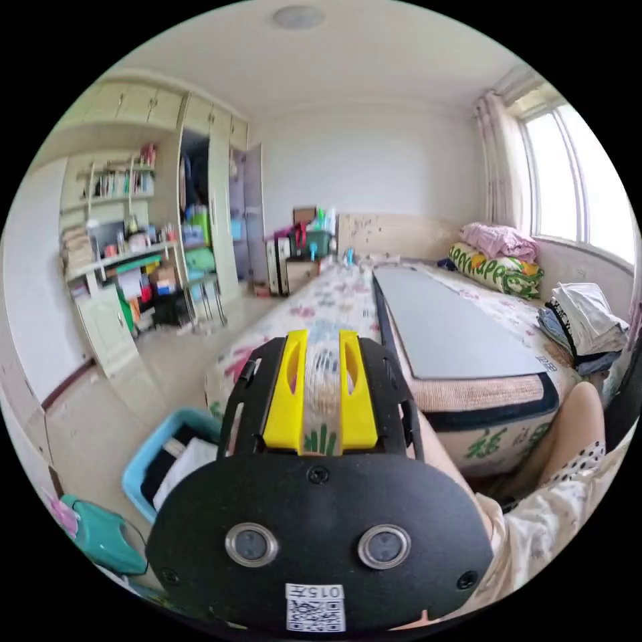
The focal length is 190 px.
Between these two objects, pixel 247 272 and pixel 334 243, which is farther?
pixel 247 272

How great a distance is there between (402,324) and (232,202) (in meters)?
4.76

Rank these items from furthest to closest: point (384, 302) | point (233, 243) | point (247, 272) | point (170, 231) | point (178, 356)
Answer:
point (247, 272)
point (233, 243)
point (170, 231)
point (178, 356)
point (384, 302)

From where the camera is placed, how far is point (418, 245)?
3341 millimetres

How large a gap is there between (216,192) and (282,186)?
4.980 ft

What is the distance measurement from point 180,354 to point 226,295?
6.808 feet

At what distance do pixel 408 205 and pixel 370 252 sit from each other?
1300 millimetres

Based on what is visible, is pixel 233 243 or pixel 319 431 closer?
pixel 319 431

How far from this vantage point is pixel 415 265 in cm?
310.7

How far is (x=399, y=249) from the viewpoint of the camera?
347.9 cm

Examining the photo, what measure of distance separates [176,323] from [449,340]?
3.83 m

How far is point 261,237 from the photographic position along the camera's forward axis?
4.14m

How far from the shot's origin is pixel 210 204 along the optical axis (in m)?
3.00

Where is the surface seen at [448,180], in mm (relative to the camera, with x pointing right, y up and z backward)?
(2606, 3031, -2622)

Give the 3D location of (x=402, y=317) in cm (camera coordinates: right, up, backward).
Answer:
(44.1, 5.7, -97.2)

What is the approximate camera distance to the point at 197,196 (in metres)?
2.75

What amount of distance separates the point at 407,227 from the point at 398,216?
0.926 feet

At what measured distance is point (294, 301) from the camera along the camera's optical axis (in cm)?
132.3

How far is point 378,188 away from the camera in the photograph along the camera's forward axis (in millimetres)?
3160

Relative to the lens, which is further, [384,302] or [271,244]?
[271,244]

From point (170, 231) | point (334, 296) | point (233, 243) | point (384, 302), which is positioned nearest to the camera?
point (384, 302)

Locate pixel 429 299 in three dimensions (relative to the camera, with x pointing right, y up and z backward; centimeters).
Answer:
(79.2, 21.2, -125.6)

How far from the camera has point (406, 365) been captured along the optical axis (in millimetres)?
616
